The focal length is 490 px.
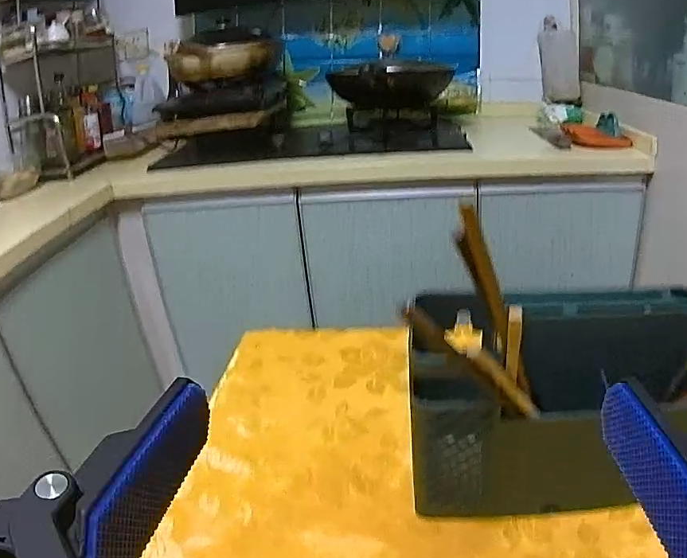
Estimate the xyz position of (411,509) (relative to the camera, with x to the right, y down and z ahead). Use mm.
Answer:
(50, 185, 361)

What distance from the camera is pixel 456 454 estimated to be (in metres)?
0.307

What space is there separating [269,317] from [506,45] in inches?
41.02

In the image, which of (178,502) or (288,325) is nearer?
(178,502)

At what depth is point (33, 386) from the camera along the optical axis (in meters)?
0.742

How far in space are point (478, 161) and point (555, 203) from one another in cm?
19.2

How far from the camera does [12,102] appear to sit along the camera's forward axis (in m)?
1.062

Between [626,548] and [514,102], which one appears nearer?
[626,548]

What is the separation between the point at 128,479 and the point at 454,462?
27.4cm

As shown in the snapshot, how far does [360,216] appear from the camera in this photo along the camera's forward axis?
0.999 metres

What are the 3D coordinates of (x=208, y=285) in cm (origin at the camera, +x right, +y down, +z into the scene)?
(-31.4, 1.7, 110.9)

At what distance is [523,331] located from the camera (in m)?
0.301

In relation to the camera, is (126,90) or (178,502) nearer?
(178,502)

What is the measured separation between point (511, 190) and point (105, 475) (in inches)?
38.23

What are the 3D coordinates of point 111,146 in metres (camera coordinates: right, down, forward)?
(-0.662, -0.358, 1.235)

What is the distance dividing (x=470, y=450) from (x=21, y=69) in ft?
4.607

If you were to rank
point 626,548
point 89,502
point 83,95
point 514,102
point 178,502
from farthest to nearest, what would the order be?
point 514,102
point 83,95
point 178,502
point 626,548
point 89,502

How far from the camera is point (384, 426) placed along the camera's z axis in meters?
0.452

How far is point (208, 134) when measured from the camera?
1319 mm

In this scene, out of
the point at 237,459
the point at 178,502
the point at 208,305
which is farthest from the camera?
the point at 208,305

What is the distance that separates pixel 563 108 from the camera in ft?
4.081

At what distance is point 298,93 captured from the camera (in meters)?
1.434

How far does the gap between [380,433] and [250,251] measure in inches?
27.03
